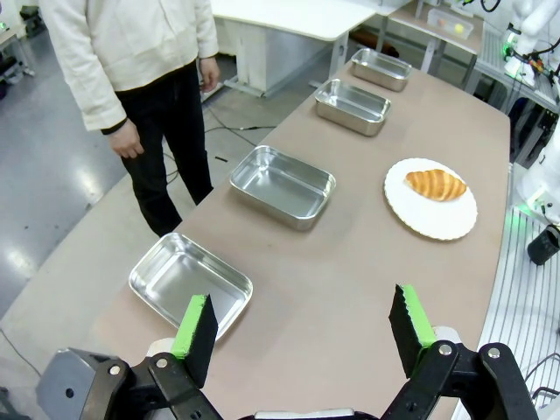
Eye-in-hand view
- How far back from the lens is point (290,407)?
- I'd say 16.4 inches.
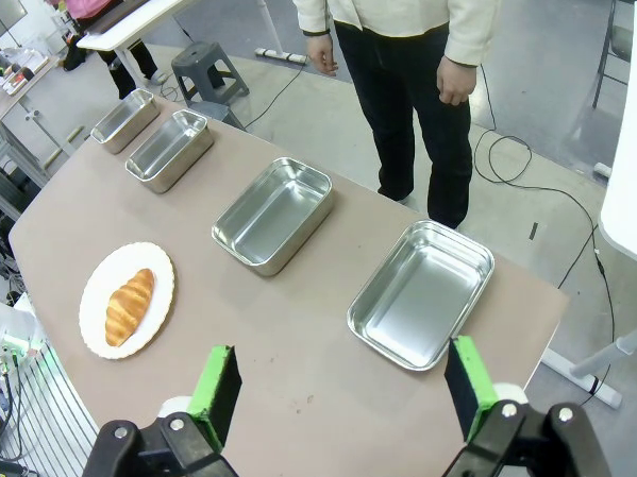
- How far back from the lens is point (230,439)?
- I'd say 18.2 inches.
